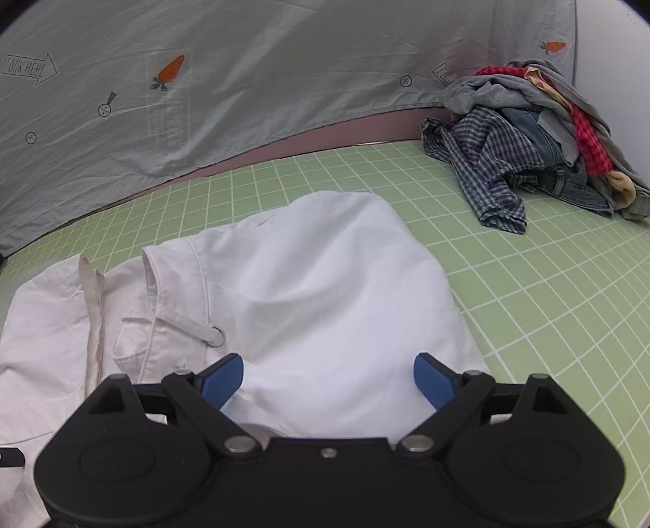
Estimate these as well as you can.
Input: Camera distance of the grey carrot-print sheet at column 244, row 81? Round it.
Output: Roughly 42 centimetres from the viewpoint.
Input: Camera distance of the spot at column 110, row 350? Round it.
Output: Roughly 23 centimetres from the viewpoint.
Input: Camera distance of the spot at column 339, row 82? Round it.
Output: Roughly 47 centimetres from the viewpoint.
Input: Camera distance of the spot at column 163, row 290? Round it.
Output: Roughly 17 centimetres from the viewpoint.
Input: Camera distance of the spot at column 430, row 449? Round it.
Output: Roughly 5 centimetres from the viewpoint.
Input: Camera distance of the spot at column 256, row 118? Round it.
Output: Roughly 47 centimetres from the viewpoint.
